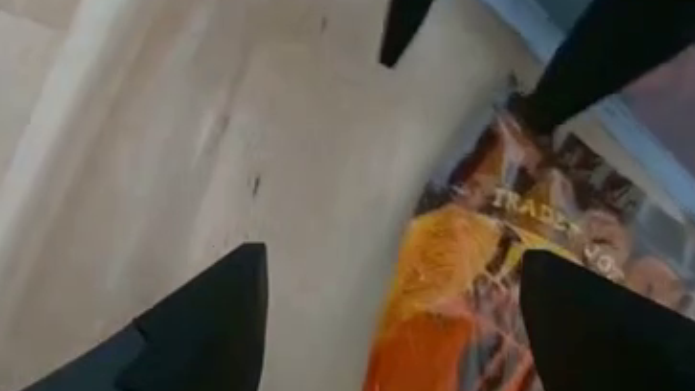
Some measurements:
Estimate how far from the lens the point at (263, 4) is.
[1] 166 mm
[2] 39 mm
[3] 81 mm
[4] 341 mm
[1] 166 mm
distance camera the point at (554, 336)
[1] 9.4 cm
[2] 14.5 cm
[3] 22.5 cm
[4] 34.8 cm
[1] 9.4 cm
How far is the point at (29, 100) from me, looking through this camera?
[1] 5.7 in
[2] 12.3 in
[1] 5.7 in
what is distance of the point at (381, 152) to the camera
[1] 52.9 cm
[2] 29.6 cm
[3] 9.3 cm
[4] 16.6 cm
[4] 16.6 cm
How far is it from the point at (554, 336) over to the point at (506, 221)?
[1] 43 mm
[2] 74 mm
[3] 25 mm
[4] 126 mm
[2] 74 mm
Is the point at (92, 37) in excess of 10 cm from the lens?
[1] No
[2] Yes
[2] Yes
